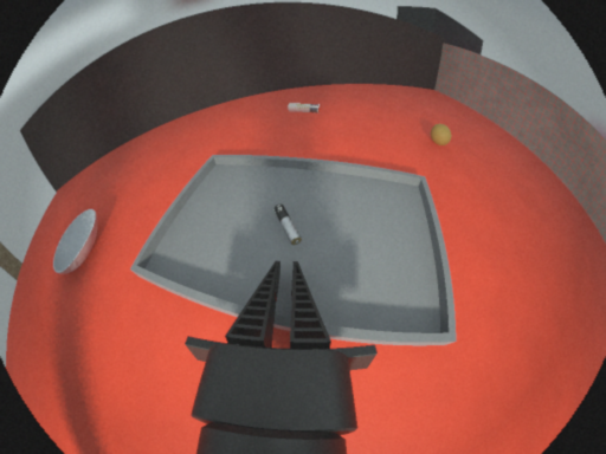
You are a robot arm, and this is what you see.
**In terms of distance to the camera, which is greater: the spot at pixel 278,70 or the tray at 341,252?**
the spot at pixel 278,70

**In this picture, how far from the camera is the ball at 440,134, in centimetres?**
about 27.6 cm

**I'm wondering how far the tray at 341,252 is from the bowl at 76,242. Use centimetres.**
about 39.7 cm

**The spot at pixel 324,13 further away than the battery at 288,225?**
yes

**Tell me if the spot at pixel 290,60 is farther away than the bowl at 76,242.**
yes

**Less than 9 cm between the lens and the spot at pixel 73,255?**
no

